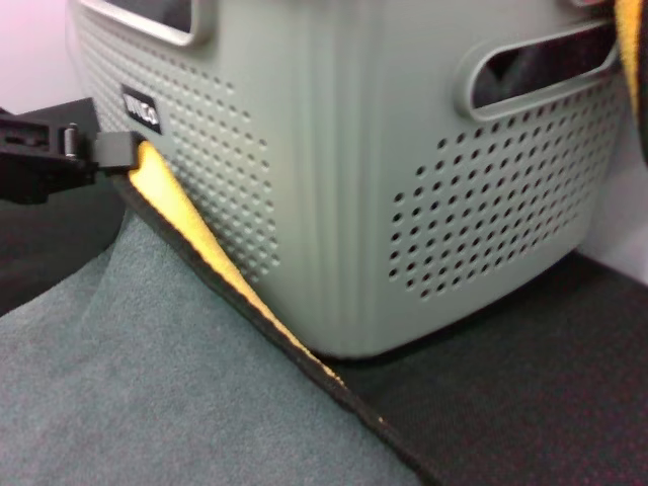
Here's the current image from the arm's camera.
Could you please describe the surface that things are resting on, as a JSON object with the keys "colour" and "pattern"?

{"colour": "black", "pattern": "plain"}

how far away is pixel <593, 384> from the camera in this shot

30.4 cm

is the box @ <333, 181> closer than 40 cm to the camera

yes

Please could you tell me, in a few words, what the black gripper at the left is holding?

The edge of a grey and yellow cloth

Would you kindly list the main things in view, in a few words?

Basket, two-sided cloth, black gripper

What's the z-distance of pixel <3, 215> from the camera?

46.2 cm

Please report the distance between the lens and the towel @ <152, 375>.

30.9 cm

